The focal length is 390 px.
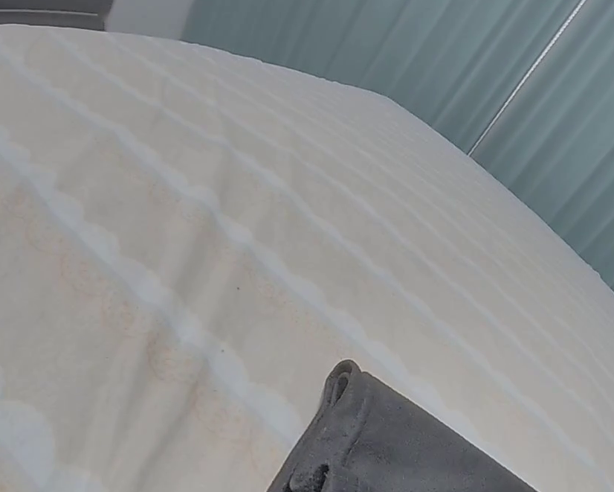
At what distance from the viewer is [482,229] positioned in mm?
525

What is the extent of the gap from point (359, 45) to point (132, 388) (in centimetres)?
185.1

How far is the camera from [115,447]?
0.101m

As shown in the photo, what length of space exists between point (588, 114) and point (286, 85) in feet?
4.160

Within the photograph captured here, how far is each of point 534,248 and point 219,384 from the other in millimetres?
696

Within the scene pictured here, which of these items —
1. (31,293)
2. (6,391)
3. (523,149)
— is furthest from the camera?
(523,149)

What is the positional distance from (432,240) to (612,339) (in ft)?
1.466

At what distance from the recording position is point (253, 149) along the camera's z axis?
342mm

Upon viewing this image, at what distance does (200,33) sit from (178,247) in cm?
234.0

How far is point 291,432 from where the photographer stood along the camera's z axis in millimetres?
136

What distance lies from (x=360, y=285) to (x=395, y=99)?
5.199 ft

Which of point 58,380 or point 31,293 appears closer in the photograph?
point 58,380

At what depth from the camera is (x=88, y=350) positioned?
12.4 centimetres

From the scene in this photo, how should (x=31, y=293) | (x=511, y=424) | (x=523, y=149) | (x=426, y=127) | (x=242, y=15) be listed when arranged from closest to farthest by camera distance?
(x=31, y=293) < (x=511, y=424) < (x=426, y=127) < (x=523, y=149) < (x=242, y=15)

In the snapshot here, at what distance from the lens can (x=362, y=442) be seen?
0.431 ft

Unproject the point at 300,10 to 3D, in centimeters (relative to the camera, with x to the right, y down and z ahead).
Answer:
(-2.6, -113.5, 179.5)

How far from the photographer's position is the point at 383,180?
451 millimetres

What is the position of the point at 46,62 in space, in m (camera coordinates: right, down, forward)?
(-0.239, -0.189, 0.323)

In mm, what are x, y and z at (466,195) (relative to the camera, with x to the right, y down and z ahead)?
(270, -95, 652)

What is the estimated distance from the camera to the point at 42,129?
226mm

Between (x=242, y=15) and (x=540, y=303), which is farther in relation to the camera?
(x=242, y=15)

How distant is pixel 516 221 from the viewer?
0.771 meters

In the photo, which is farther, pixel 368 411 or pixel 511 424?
pixel 511 424
